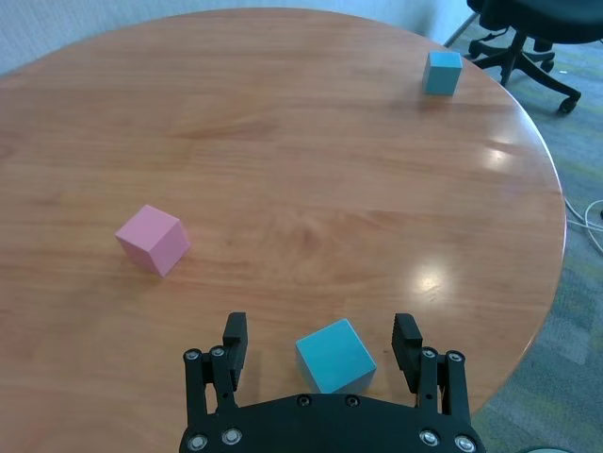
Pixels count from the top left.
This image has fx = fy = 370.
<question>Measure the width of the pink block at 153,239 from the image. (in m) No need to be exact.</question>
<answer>Roughly 0.04 m.</answer>
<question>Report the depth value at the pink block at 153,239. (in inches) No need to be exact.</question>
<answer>Estimated at 9 in.</answer>
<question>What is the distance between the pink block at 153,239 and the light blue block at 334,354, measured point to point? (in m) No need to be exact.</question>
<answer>About 0.13 m, straight-line.</answer>
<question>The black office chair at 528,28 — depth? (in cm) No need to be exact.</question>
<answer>133 cm.</answer>
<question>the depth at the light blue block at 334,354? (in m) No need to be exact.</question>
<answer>Its depth is about 0.18 m.</answer>
